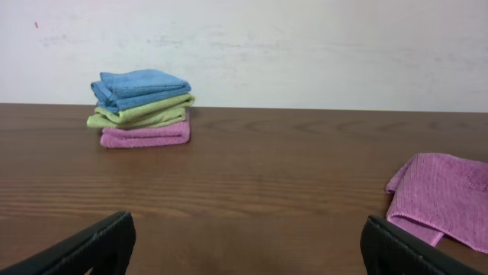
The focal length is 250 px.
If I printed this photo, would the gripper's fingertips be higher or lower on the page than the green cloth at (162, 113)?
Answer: Lower.
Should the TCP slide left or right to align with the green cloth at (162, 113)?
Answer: Left.
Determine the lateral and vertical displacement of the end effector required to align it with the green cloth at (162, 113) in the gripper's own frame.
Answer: Left by 0.160 meters and down by 0.093 meters.
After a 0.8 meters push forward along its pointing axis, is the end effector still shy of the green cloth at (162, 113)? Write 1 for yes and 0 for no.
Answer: 0
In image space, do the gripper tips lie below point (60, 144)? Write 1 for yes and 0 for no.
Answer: 1.
